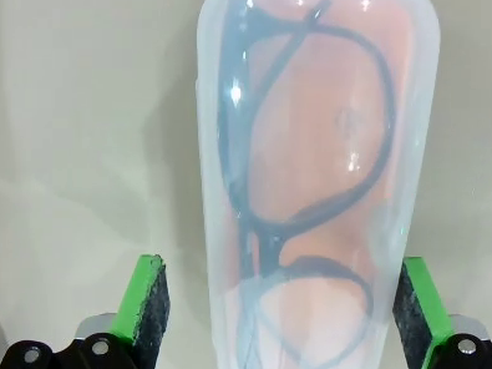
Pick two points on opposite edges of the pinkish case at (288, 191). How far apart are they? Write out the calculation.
True span ≈ 6.2 cm
Edges: (202, 191), (416, 191)
Span in the image = 416 − 202 = 214 px
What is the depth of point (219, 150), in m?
0.118
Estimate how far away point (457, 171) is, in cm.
15.0
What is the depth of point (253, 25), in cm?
11.0
